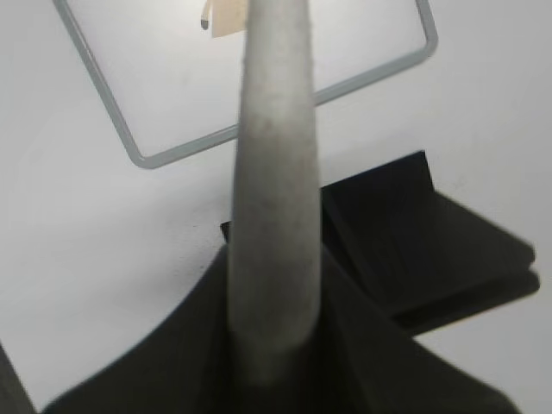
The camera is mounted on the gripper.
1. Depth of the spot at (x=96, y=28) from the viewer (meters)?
0.268 meters
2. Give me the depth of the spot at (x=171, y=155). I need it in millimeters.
289 millimeters
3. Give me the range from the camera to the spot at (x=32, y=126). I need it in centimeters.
28.4 centimeters
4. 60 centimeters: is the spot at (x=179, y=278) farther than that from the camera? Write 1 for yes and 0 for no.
0
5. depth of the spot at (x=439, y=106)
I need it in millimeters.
296 millimeters
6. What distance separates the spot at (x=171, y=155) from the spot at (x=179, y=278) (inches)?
3.7 inches
